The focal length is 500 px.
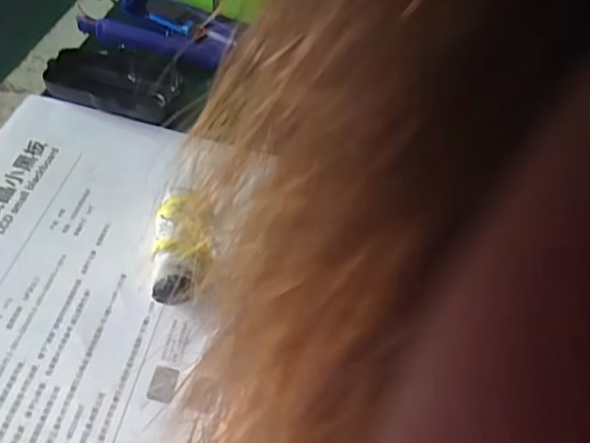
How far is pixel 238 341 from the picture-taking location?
0.316 m

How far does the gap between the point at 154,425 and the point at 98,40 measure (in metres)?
0.358

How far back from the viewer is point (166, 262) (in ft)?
1.000

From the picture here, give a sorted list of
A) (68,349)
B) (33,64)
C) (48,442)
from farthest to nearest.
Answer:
(33,64), (68,349), (48,442)

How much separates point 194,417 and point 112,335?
0.230 feet

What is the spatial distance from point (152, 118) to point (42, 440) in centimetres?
25.0

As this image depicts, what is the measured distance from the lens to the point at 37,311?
301 mm

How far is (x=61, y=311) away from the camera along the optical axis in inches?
11.98

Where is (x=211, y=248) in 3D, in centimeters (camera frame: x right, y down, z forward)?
(-5.4, 1.7, 31.5)

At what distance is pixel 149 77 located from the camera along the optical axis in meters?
0.430

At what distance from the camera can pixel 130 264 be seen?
1.094 feet

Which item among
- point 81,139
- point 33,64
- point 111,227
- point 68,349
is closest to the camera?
point 68,349

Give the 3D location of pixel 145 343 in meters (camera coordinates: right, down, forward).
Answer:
(-0.093, 0.075, 0.303)

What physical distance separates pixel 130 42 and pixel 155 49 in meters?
0.024

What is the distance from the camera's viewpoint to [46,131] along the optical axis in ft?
1.260

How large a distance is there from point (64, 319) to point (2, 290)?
0.044 meters

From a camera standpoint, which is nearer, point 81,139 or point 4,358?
point 4,358

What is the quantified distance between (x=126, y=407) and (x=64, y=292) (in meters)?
0.085

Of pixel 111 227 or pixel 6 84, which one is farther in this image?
pixel 6 84

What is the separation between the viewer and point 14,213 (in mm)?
338

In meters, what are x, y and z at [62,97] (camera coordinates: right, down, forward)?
(-0.196, -0.104, 0.402)

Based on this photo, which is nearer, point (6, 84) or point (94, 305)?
point (94, 305)

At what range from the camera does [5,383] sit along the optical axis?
27.5 centimetres
